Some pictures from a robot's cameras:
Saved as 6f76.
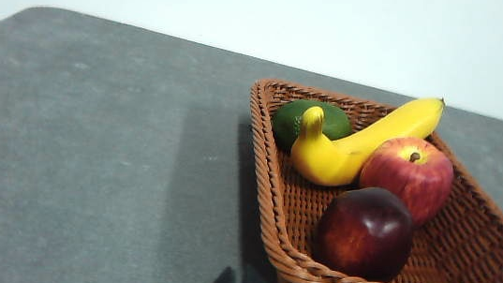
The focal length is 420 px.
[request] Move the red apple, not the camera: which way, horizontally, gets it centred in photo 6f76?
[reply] left
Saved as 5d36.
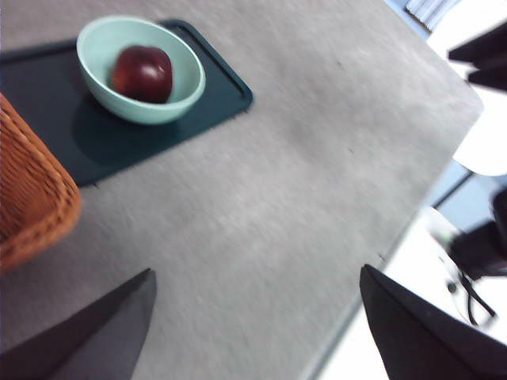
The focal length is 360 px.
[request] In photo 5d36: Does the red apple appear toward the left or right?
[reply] left
